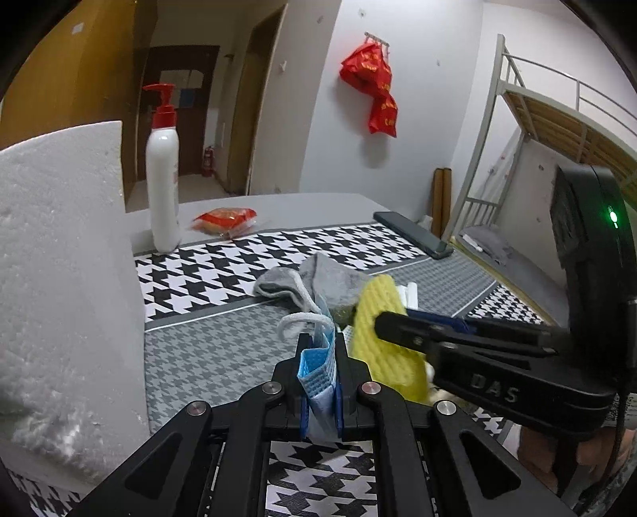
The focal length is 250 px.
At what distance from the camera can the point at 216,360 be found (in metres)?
0.163

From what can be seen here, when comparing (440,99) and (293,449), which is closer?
(293,449)

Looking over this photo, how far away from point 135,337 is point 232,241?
192 mm

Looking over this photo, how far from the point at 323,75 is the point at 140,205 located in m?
2.213

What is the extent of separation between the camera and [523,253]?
157.0 cm

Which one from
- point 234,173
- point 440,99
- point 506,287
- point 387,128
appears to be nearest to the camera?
point 506,287

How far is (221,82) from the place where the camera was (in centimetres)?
243.6

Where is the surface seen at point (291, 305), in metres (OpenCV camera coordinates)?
(-0.028, 0.027, 0.229)

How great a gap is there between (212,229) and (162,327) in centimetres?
16.9

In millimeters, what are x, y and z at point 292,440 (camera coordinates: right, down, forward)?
(-9, 54, 68)

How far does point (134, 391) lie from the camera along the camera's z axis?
0.102m

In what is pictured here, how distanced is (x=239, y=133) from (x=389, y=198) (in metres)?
1.744

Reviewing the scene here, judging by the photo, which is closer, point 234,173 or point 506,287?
point 506,287

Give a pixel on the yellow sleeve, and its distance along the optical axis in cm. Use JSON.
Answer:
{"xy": [378, 342], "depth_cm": 15.3}

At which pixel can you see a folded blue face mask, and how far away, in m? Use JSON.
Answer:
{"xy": [317, 370], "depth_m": 0.076}

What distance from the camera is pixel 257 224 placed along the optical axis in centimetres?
35.1

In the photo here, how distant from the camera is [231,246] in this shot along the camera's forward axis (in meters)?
0.289

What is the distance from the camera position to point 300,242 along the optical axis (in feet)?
1.096

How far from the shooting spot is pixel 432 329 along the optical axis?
11.9cm
